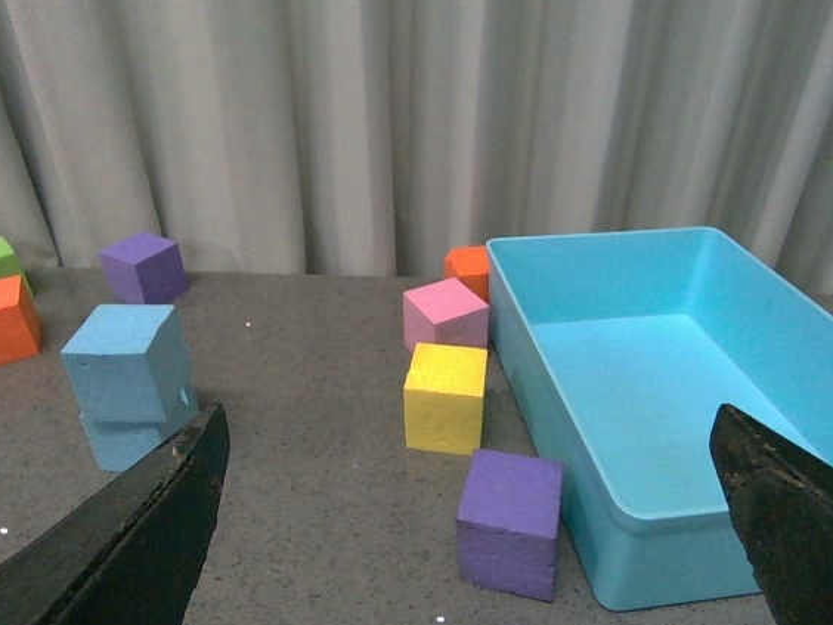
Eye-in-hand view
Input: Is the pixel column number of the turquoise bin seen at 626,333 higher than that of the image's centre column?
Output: yes
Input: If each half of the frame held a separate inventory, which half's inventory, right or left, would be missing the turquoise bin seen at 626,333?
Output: left
